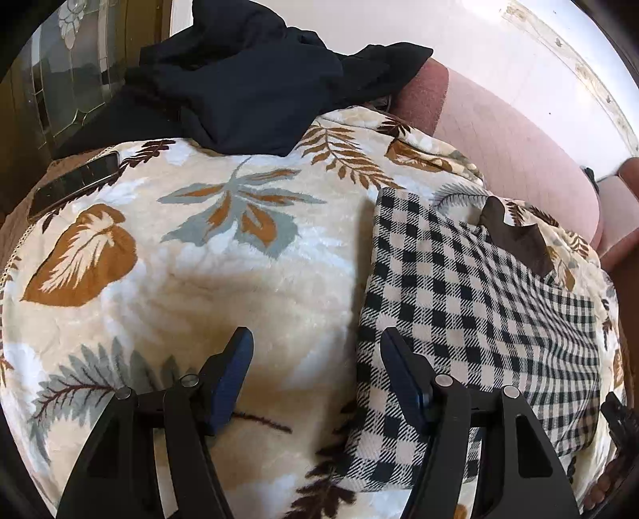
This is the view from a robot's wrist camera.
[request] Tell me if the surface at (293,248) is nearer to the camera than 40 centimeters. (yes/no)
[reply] yes
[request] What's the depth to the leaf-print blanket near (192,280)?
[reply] 17.0 centimeters from the camera.
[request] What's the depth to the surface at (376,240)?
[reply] 20.7 centimeters from the camera.
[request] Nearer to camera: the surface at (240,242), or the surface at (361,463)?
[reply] The surface at (361,463) is closer.
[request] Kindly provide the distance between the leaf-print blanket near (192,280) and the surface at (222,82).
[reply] About 23.3 centimeters, straight-line.
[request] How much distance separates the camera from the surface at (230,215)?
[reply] It's 21.3 centimeters away.
